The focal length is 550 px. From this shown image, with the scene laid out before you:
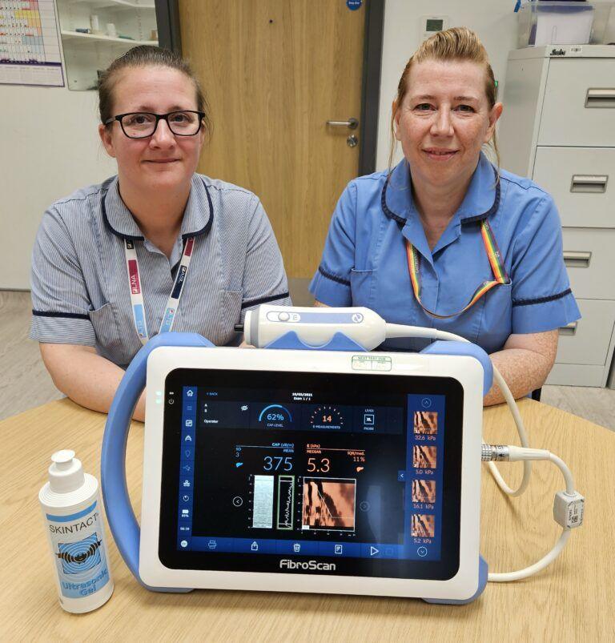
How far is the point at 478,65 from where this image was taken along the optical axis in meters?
1.24

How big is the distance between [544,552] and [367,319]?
1.27 feet

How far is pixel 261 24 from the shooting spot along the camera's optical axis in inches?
122

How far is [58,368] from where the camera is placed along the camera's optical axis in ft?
3.54

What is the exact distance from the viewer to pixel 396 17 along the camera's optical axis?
292 centimetres

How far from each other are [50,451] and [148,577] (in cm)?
39

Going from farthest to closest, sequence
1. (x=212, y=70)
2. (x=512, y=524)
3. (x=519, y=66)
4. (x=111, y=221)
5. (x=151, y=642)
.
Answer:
(x=212, y=70) > (x=519, y=66) > (x=111, y=221) > (x=512, y=524) > (x=151, y=642)

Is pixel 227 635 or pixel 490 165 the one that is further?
pixel 490 165

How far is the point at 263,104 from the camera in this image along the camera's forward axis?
10.6 feet

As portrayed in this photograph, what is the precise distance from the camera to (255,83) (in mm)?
3199

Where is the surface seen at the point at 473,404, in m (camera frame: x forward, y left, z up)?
(0.60, -0.18, -0.09)

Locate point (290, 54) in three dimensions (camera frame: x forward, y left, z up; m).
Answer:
(3.14, 0.10, 1.54)

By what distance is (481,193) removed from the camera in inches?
50.8

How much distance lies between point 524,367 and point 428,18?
2461 millimetres

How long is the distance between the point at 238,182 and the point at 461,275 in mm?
2426

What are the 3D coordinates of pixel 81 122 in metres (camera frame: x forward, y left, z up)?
(3.26, 1.35, 1.19)

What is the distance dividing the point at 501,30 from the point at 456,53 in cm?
198

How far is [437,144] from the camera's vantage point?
1.26 meters

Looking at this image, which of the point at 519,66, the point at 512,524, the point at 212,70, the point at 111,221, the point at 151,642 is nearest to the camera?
the point at 151,642

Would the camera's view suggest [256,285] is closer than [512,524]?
No

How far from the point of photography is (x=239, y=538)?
612 millimetres

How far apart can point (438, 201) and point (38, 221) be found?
299 centimetres

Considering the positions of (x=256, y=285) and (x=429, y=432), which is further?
(x=256, y=285)
